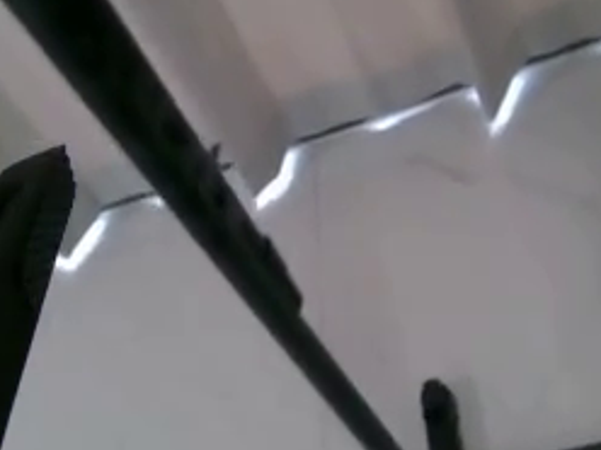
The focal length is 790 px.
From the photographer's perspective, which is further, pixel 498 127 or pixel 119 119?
pixel 498 127

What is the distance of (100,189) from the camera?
145.3 cm

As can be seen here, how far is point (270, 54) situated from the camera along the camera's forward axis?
1.251 m

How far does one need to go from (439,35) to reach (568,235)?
0.381 m

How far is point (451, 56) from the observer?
1235 mm

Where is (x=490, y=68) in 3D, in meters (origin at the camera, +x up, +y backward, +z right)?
(0.243, -1.206, 0.295)

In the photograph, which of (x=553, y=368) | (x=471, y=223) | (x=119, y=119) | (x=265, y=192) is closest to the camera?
(x=119, y=119)

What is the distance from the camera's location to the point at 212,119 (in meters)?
1.241

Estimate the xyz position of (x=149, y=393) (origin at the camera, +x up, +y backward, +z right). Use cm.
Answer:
(-24.6, -116.5, -22.1)

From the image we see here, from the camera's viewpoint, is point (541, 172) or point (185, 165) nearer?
point (185, 165)

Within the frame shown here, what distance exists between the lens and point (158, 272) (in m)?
1.331

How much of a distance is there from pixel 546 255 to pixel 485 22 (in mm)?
369

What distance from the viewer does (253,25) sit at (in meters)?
1.207

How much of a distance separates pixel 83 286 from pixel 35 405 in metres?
0.224

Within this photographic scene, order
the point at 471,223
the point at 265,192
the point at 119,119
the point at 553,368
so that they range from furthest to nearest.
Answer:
the point at 265,192 → the point at 471,223 → the point at 553,368 → the point at 119,119

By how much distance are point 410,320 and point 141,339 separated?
0.438 meters

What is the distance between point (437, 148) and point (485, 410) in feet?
1.533

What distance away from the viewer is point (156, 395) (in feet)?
3.789

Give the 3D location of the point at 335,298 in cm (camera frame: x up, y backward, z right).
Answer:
(-10.5, -113.6, 5.1)

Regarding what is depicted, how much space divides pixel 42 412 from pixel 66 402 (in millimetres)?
43

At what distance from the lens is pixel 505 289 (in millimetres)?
1031

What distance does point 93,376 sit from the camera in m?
1.233

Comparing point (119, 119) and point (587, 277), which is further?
point (587, 277)
